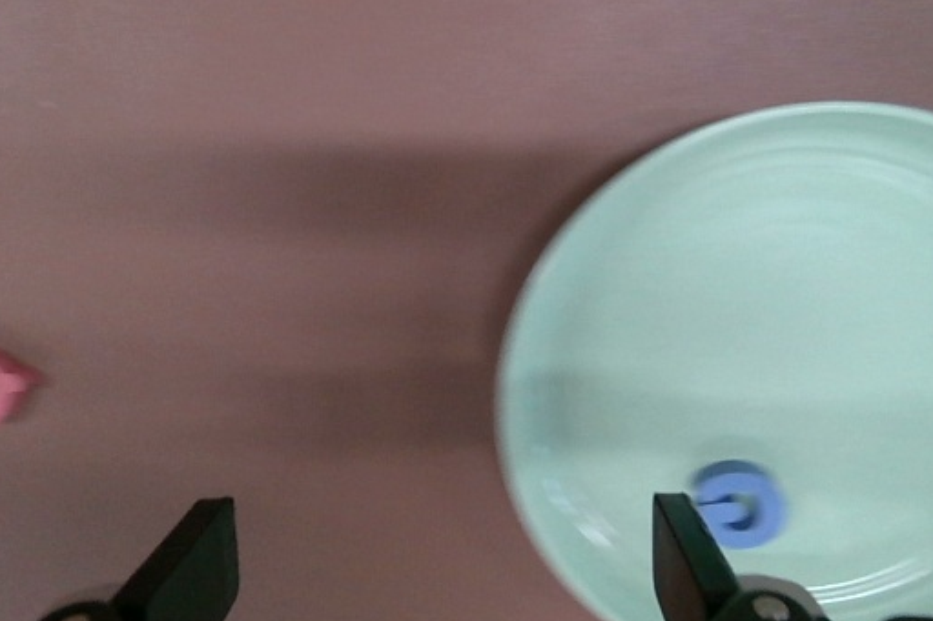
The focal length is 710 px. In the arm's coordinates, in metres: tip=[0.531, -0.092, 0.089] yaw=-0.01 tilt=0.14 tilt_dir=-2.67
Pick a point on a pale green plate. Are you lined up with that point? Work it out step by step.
Pale green plate: at (817, 292)
Going straight down, the gripper lands at: (490, 368)
Offset right in the picture ≈ 0.111 m
Offset up in the picture ≈ 0.031 m
Picture right, in the arm's axes = (cos(yaw), sin(yaw)) = (cos(-0.01), sin(-0.01)) = (1.000, -0.010)
Picture up, in the arm's axes = (-sin(yaw), cos(yaw)) = (0.010, 1.000)
Move = offset right × picture right + offset up × picture up = 0.111 × (1.000, -0.010) + 0.031 × (0.010, 1.000) = (0.111, 0.030) m
Goal = tip + move = (0.531, -0.092) + (0.111, 0.030) = (0.642, -0.062) m
Length of the move = √(0.111² + 0.030²) = 0.115 m
Lined up (within 0.02 m)? 0.115 ≥ 0.02, so no
